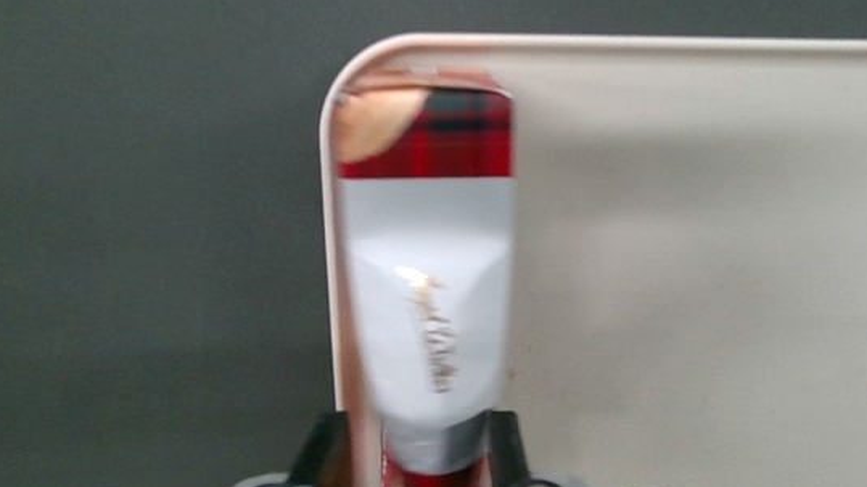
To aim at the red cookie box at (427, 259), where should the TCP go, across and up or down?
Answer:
right by 5 mm and up by 49 mm
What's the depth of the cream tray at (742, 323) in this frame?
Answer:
201 mm
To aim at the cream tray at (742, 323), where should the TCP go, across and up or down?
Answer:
right by 104 mm and up by 17 mm
